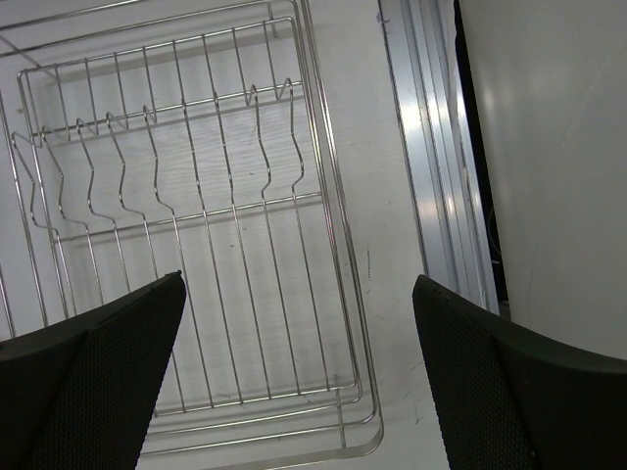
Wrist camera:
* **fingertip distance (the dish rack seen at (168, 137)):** 0.311m
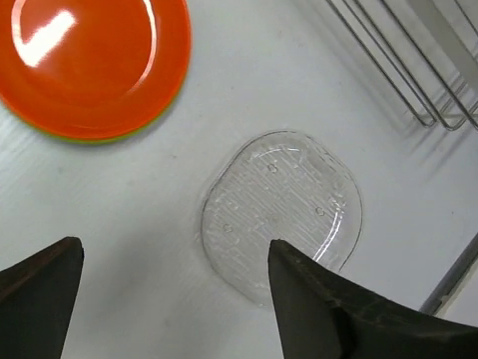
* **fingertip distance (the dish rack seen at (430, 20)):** 0.234m
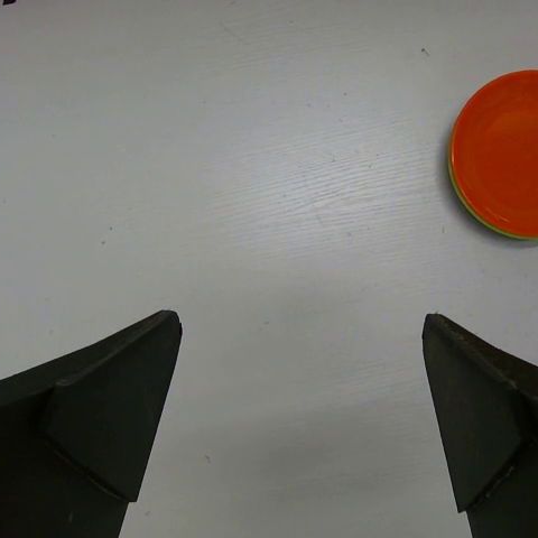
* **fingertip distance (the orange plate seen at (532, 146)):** 0.363m
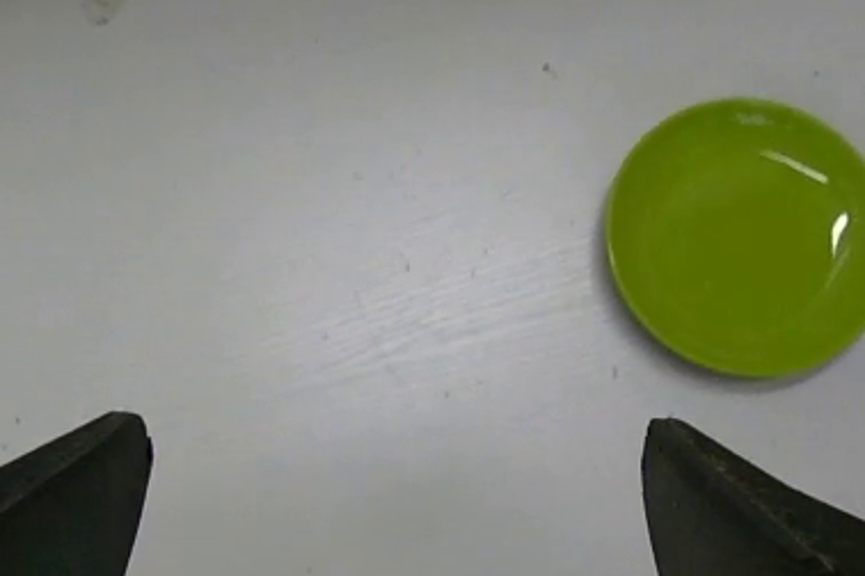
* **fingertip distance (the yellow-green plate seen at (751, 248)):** 0.386m
